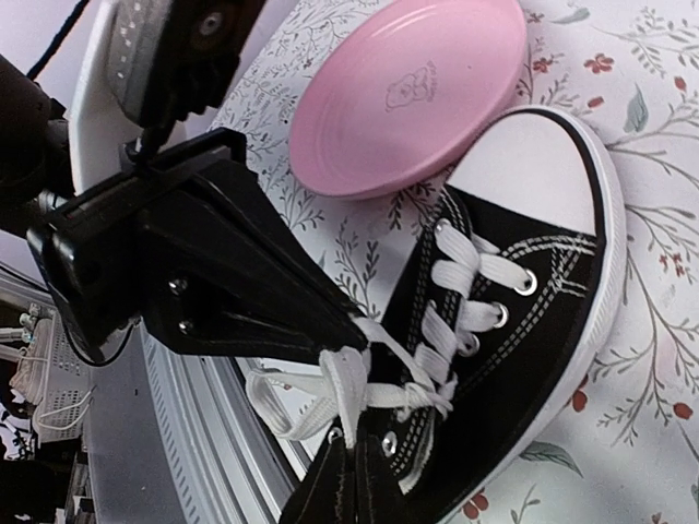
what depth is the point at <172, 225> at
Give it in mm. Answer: roughly 102 mm
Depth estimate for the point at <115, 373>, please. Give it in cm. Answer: roughly 51 cm
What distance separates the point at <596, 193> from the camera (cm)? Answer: roughly 11 cm
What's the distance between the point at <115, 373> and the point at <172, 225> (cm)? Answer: roughly 56 cm
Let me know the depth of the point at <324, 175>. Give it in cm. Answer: roughly 26 cm
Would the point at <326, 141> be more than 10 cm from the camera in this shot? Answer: yes
